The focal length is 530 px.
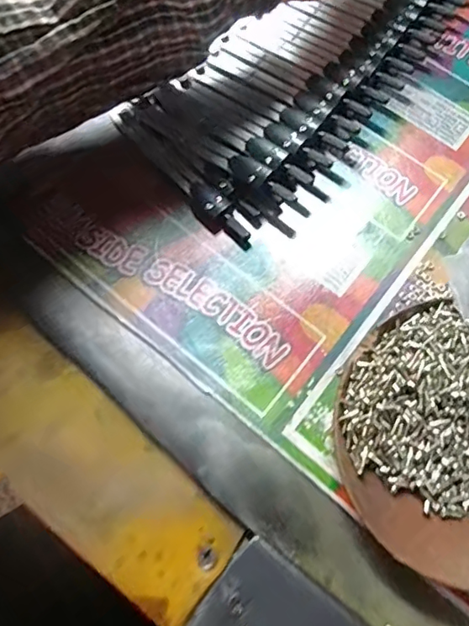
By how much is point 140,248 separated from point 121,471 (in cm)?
10.5

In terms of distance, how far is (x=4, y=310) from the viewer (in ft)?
0.914

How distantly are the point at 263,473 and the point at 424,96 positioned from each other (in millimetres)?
228

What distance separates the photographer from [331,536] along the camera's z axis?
233 millimetres

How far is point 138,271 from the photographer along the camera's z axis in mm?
276

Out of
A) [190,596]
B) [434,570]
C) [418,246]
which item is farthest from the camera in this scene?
[418,246]

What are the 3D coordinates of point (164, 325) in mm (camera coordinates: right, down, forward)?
(-31, 4, 266)

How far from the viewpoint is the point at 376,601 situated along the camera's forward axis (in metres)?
0.226

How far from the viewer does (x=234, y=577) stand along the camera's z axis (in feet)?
0.746

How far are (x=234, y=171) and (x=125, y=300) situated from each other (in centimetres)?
8.4

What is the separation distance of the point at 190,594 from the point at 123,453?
0.062m

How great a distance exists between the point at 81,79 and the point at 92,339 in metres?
0.117

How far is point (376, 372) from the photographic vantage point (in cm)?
23.1

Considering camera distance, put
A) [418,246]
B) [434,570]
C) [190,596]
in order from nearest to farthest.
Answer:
[434,570] < [190,596] < [418,246]

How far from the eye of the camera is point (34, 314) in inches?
10.83

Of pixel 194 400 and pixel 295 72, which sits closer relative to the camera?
pixel 194 400

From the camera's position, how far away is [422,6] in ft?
0.952

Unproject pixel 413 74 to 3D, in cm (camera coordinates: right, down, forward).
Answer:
(11.1, -14.7, 29.6)

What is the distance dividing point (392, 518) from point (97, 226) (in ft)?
0.647

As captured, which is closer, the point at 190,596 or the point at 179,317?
the point at 190,596

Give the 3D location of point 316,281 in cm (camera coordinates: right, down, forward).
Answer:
(4.4, -1.7, 27.1)

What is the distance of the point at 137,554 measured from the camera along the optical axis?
0.792 ft

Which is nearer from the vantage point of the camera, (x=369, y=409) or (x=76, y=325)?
(x=369, y=409)
